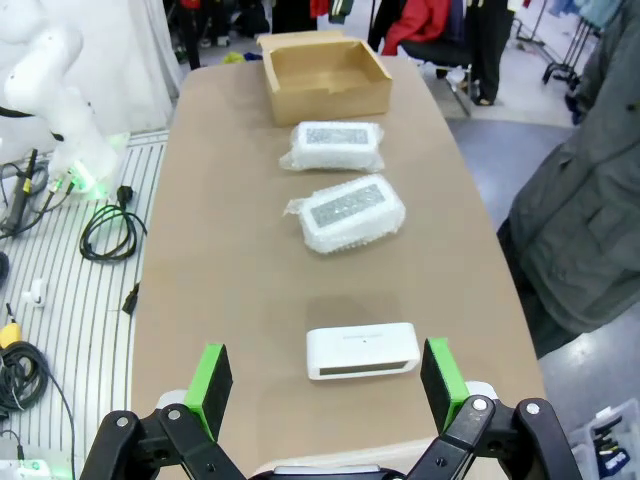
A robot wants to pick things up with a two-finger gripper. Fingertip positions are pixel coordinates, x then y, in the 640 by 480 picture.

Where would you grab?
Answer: [[349, 382], [372, 322]]

